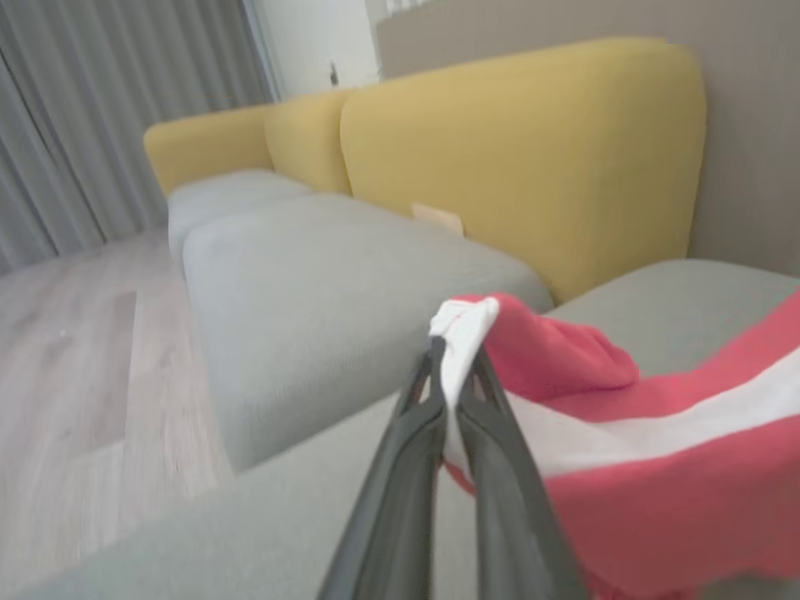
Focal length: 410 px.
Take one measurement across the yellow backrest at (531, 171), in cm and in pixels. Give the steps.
Physical span ≈ 46.5 cm
Opposite edges: (511, 56), (554, 296)
Apparent span = √((554 − 511)² + (296 − 56)²) = 244 px
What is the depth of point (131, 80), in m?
2.71
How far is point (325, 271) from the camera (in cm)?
76.5
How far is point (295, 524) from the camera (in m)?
0.30
